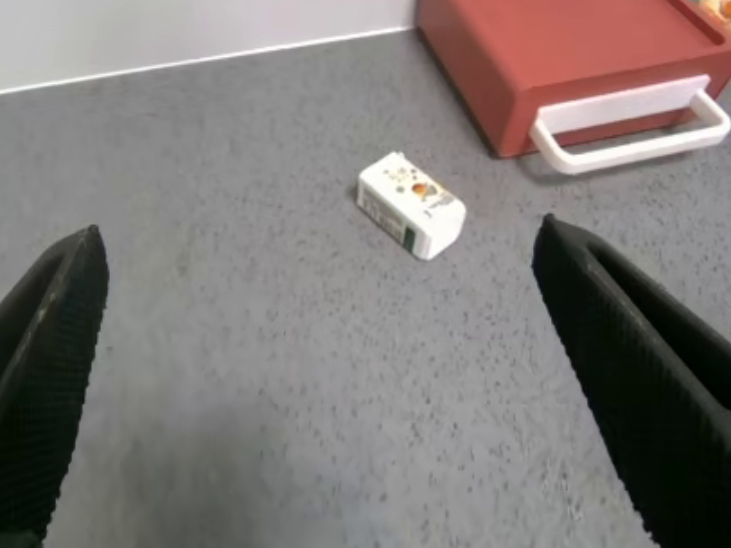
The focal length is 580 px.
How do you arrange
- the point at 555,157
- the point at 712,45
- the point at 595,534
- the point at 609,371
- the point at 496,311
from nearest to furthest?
the point at 609,371 → the point at 595,534 → the point at 496,311 → the point at 555,157 → the point at 712,45

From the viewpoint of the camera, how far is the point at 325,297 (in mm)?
446

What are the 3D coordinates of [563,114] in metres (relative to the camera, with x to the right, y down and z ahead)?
(0.158, -0.131, 0.500)

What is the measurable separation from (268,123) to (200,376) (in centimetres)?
26.9

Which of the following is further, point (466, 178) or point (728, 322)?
point (466, 178)

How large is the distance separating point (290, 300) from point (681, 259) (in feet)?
0.99

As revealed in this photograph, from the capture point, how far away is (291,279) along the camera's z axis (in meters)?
0.45

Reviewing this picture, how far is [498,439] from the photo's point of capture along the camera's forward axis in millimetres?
393

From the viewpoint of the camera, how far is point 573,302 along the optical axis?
0.11 meters

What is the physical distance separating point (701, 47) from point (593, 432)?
0.34 metres

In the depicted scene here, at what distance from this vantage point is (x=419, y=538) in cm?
35.4

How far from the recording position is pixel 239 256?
462mm

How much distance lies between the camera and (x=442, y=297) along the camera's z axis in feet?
1.49

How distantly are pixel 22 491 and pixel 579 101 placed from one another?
506 millimetres

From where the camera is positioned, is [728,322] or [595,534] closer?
[595,534]

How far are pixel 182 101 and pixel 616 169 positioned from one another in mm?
410

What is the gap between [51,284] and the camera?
91 millimetres

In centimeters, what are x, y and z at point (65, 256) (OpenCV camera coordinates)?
(-5.3, -0.3, 9.7)

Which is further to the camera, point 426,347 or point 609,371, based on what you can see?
point 426,347

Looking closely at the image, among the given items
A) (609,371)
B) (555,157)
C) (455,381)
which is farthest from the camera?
(555,157)

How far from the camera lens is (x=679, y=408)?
0.279 ft

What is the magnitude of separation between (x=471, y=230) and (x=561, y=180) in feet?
0.33

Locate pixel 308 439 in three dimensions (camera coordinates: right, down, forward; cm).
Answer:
(-3.9, 10.9, 38.2)
